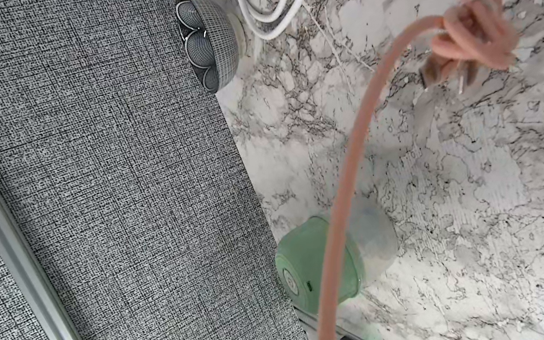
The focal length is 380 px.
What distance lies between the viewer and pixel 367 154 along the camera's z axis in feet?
1.257

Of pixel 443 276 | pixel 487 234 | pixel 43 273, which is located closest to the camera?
pixel 487 234

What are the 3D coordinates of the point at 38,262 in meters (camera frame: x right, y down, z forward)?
(-0.386, 0.153, 0.692)

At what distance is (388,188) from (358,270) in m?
0.083

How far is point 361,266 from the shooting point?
0.352 m

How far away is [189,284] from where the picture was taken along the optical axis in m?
0.768

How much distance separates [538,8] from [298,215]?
0.451 meters

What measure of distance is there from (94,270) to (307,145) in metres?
0.468

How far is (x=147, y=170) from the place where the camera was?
2.518ft

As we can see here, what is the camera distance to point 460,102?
10.14 inches

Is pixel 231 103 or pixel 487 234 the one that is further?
pixel 231 103

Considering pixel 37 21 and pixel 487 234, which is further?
pixel 37 21

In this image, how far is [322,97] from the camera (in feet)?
1.390

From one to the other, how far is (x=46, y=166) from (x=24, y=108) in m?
0.092

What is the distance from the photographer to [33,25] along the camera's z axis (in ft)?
2.414

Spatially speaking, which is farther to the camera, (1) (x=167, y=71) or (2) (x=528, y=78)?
(1) (x=167, y=71)

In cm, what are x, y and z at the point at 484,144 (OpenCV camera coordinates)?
(15.0, -1.7, 24.8)

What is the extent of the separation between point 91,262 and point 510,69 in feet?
2.339

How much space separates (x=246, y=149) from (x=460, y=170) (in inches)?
19.32

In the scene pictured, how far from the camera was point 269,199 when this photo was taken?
2.324 ft

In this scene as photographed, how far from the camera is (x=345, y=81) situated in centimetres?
37.5

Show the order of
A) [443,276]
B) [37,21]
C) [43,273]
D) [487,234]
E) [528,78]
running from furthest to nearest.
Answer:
[37,21], [43,273], [443,276], [487,234], [528,78]

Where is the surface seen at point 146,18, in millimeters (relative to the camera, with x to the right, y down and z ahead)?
(-227, -260, 801)
